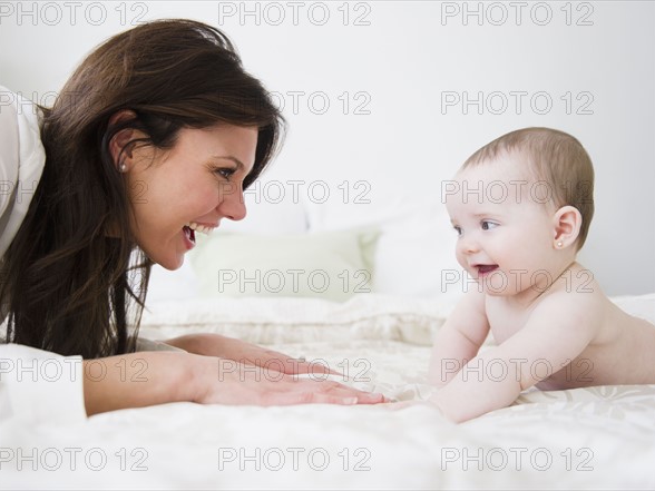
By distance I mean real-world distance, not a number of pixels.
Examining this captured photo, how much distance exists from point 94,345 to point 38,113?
0.39 m

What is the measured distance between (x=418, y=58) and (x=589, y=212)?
2027mm

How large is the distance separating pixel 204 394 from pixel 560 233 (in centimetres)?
59

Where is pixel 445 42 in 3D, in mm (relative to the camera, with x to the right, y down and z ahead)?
(487, -841, 3018)

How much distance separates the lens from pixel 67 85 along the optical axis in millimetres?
1175

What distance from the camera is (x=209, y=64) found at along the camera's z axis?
3.81 ft

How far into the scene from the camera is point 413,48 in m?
3.02

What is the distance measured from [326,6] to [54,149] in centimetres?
213

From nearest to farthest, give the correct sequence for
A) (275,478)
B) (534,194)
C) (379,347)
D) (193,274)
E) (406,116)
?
(275,478)
(534,194)
(379,347)
(193,274)
(406,116)

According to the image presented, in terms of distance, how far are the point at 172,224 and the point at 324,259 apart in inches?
46.6

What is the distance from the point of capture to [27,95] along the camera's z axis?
2.99m

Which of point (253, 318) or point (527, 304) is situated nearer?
point (527, 304)

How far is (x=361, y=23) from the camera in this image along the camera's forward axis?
119 inches

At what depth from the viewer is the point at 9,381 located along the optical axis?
0.76m

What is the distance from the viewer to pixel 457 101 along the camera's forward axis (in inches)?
119

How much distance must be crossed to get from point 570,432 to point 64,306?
0.77 metres

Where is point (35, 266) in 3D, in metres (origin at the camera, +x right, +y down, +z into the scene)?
(-0.44, 0.03, 1.09)

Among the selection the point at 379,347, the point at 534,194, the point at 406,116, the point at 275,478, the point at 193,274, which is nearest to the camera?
the point at 275,478

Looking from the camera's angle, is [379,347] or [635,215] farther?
[635,215]

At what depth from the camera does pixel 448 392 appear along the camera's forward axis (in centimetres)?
97

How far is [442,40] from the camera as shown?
302 centimetres

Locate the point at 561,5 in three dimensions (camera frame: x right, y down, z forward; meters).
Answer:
(0.97, -1.00, 3.01)
